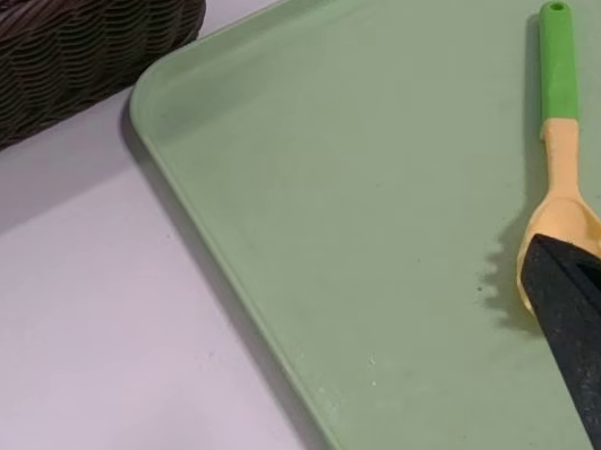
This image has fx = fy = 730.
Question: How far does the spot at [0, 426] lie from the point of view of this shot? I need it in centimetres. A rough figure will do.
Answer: 28 centimetres

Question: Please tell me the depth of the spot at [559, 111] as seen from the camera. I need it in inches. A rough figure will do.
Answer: 13 inches

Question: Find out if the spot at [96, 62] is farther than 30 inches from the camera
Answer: no

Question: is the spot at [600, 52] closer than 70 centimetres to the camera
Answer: yes

